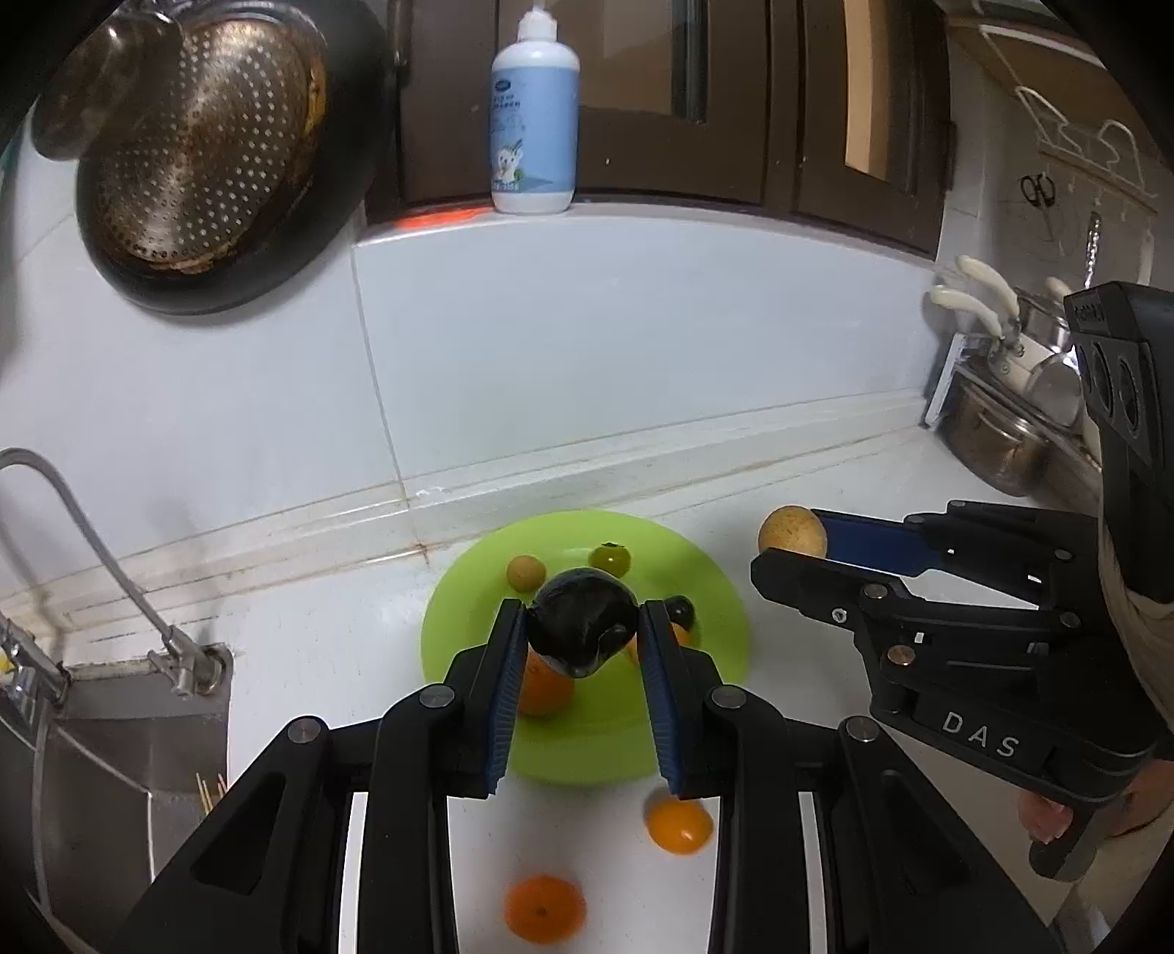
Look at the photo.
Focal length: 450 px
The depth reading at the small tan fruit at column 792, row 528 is 14.3 centimetres.
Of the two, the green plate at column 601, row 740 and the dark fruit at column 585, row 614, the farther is the green plate.
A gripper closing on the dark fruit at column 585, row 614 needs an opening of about 2.8 centimetres.
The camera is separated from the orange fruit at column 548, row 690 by 23.7 centimetres.
